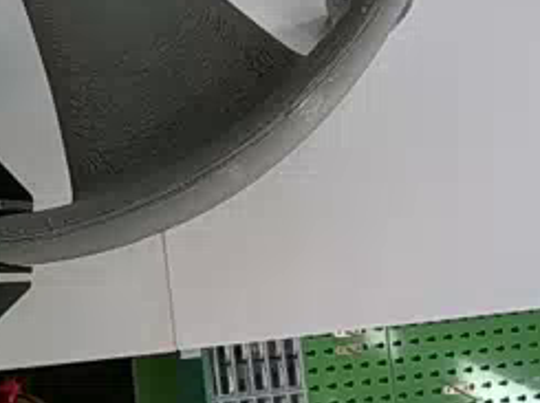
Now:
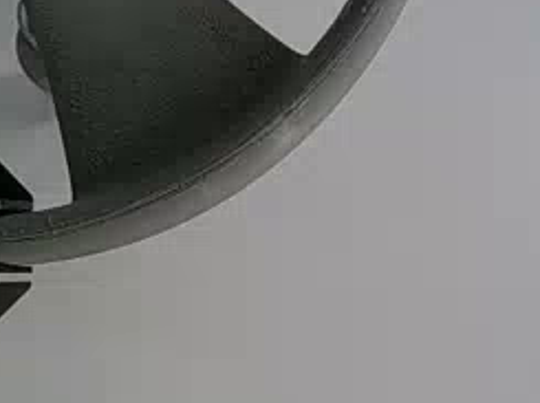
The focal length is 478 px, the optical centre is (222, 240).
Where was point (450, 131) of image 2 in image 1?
out of view
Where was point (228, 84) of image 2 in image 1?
moved
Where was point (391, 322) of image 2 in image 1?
out of view
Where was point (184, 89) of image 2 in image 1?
moved
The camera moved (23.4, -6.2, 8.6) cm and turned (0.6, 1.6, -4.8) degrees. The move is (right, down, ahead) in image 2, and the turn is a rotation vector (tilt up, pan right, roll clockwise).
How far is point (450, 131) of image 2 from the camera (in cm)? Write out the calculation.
Match in image 1: out of view, so can't triangulate
Depth ≈ 39.8 cm
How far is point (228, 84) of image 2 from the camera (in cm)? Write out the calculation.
Match in image 1: it moved, so can't triangulate
Depth ≈ 14.8 cm
